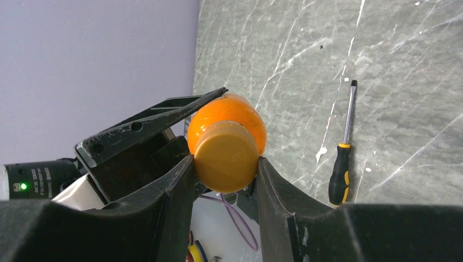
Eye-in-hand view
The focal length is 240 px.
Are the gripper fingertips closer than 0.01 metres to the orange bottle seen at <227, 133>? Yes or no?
no
